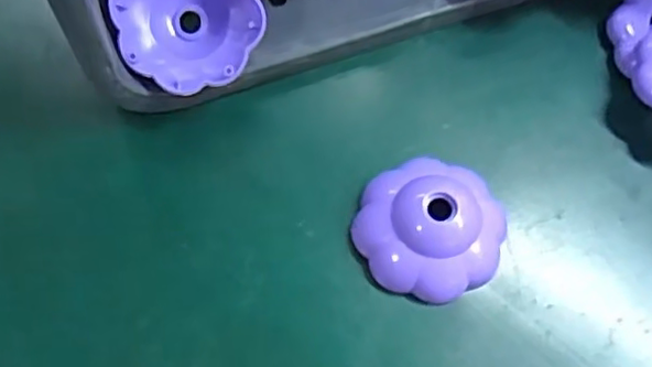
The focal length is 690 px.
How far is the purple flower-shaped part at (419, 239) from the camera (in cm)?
39.2
